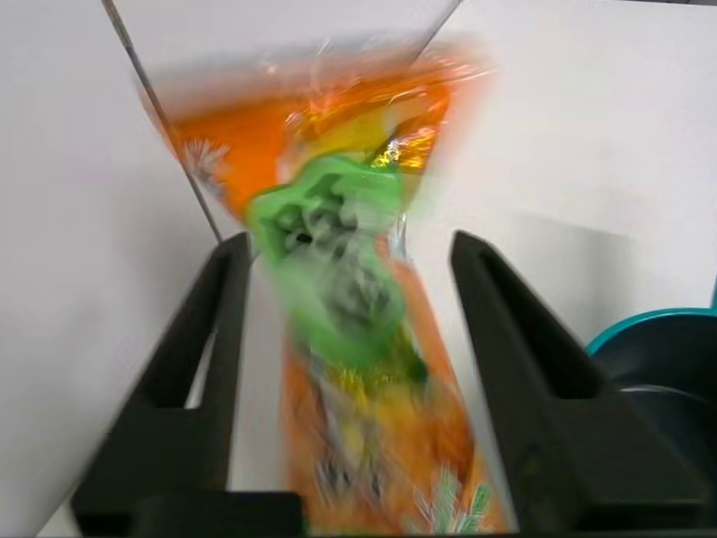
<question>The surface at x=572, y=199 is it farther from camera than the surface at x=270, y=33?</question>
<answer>No</answer>
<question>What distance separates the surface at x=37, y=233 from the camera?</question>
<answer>34.8 cm</answer>
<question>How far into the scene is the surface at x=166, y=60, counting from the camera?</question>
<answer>45.3 cm</answer>
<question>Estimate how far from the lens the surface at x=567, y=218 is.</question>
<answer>34.4 cm</answer>
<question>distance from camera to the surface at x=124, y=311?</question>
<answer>31.7 cm</answer>
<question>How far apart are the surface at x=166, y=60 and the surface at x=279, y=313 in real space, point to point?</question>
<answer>28.8 cm</answer>
